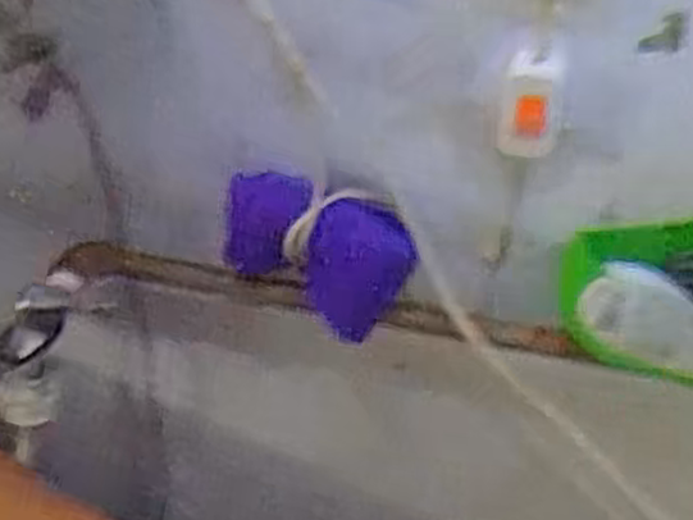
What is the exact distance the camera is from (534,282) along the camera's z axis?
2.337ft

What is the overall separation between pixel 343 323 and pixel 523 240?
14.6 cm

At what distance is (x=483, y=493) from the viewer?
0.994 metres

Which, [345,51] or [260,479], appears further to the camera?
[260,479]

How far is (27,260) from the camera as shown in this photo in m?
0.763

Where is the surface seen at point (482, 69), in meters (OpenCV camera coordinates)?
(0.084, -0.118, 0.604)

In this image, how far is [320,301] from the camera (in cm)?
72.9

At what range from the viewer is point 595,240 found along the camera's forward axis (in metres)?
0.684

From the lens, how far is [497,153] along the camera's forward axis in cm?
64.9

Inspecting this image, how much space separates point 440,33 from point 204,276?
0.270m

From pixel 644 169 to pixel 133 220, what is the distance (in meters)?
0.368

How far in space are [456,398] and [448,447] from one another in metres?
0.071

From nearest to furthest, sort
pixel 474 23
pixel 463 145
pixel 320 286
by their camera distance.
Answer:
1. pixel 474 23
2. pixel 463 145
3. pixel 320 286

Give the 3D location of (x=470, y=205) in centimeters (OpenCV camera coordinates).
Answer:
(8.7, -3.8, 68.6)

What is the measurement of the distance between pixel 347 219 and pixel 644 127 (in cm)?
20.4

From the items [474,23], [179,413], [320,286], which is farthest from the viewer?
[179,413]

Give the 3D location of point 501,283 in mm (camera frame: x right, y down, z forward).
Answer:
(113, 17, 719)

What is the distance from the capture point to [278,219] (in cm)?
69.7

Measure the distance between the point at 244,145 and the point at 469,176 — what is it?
0.156 meters

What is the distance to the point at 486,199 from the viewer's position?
68.0cm

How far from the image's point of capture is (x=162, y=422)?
987 mm

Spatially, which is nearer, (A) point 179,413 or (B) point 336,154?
(B) point 336,154

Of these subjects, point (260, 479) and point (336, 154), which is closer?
point (336, 154)
